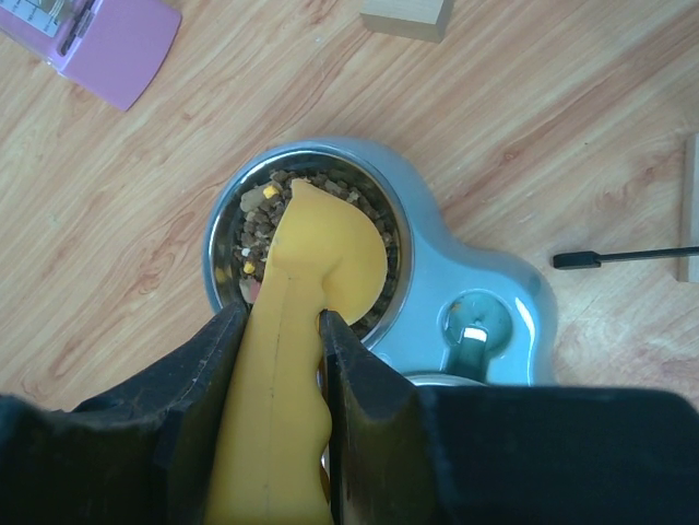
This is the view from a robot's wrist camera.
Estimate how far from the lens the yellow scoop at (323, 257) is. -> 17.2 centimeters from the camera.
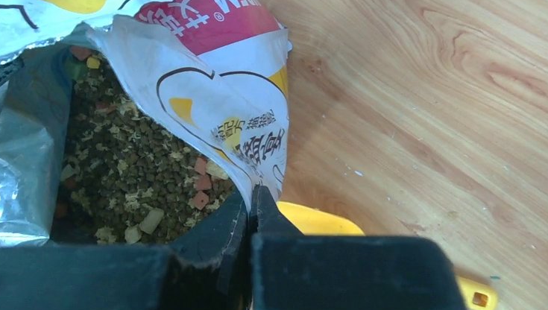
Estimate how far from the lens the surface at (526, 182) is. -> 28.5 centimeters from the camera.
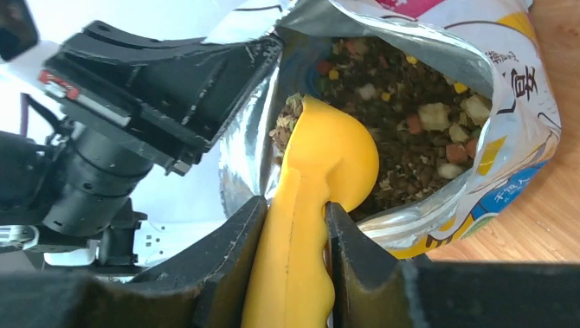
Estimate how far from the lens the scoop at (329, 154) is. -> 17.2 centimeters from the camera.
